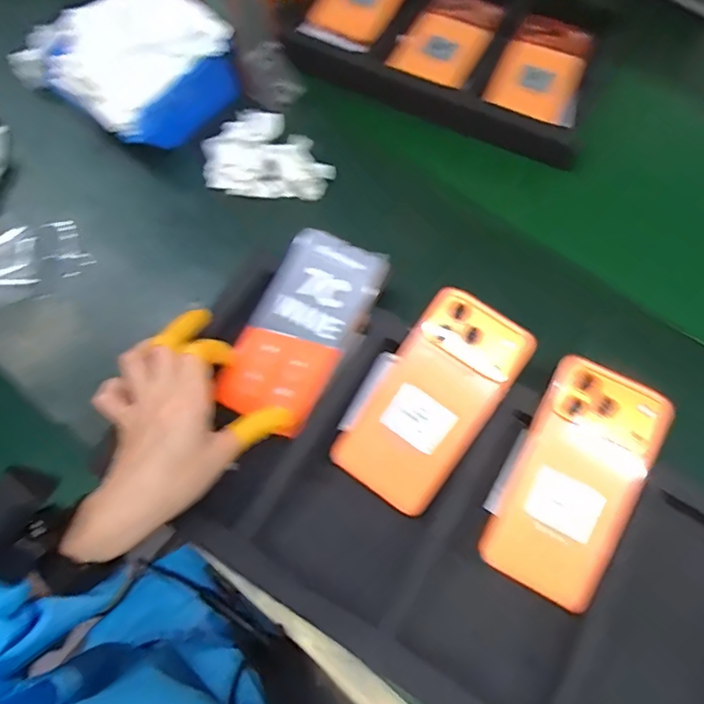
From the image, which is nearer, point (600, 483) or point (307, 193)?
point (600, 483)

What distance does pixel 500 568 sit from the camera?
0.35m

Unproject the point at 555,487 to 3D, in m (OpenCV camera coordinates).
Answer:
(0.146, 0.097, 0.358)

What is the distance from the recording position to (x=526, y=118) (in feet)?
1.71

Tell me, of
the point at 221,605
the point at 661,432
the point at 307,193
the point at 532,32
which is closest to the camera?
the point at 661,432

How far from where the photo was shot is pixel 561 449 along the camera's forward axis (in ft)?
1.19

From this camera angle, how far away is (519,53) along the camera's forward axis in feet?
1.77

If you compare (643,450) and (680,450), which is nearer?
(643,450)

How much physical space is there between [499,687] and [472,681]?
1.8 centimetres

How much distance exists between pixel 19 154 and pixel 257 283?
290 millimetres

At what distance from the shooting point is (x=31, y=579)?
315mm

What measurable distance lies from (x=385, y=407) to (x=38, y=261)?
0.34 metres

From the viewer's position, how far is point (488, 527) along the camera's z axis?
1.194 feet

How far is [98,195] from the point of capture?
0.51 metres

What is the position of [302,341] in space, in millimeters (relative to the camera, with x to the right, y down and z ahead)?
(-38, -8, 412)

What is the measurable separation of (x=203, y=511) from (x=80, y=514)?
8.0 centimetres

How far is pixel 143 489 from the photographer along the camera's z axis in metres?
0.33

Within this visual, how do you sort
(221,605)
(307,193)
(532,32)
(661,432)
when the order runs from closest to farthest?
1. (661,432)
2. (221,605)
3. (307,193)
4. (532,32)

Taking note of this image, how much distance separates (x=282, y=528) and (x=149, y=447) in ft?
0.35

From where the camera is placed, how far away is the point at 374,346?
0.41 meters

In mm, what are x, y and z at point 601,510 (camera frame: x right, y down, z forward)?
(175, 111, 350)

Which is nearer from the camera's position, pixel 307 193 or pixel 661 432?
pixel 661 432

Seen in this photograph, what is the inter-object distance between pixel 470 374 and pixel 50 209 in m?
0.41
